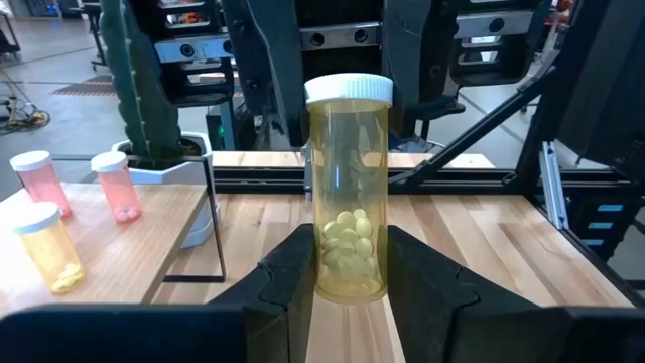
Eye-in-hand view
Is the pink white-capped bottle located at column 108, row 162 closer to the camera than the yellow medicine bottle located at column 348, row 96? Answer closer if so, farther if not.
Farther.
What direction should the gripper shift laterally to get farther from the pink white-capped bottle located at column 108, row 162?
Right.
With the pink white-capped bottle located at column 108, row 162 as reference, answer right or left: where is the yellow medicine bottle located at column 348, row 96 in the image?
Right.
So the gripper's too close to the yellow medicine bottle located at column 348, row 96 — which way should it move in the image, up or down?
Down.
